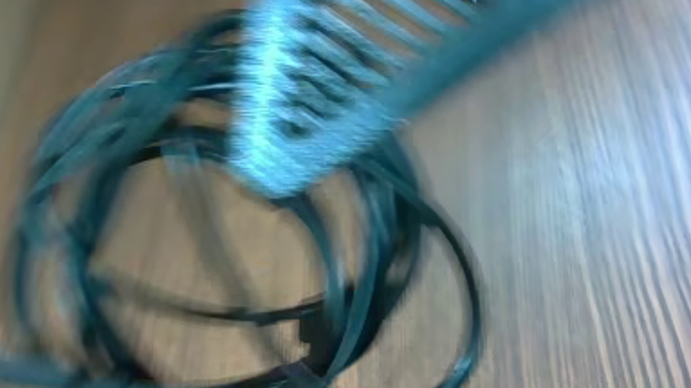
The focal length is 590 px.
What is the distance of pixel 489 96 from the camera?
0.378 meters

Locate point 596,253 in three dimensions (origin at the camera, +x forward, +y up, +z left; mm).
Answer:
(306, -30, -123)

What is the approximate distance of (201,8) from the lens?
1.776 ft

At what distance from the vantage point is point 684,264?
0.291 meters

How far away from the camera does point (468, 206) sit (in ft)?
1.125

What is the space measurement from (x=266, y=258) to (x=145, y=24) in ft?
1.041

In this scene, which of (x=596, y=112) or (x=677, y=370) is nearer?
(x=677, y=370)

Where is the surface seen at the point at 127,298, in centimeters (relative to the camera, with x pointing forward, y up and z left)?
(39.4, -7.4, 15.5)

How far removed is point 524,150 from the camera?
0.350 meters

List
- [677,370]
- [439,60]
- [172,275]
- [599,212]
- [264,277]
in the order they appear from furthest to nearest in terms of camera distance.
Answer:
[172,275], [264,277], [599,212], [677,370], [439,60]

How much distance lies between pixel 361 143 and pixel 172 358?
0.934 ft

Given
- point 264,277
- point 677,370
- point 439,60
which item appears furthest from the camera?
point 264,277

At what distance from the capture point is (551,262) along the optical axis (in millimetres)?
311

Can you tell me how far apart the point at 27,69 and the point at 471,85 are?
0.481 metres

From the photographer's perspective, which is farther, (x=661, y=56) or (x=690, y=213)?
(x=661, y=56)

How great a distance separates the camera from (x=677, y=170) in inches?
12.43

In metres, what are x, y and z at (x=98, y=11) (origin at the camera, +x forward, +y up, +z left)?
(0.611, 0.195, 0.264)

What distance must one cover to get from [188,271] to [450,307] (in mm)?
177

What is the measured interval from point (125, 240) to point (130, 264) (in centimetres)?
2.4

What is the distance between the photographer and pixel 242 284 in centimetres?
36.7

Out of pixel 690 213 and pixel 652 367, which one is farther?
pixel 690 213

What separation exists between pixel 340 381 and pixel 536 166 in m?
0.161

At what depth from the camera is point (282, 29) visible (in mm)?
116
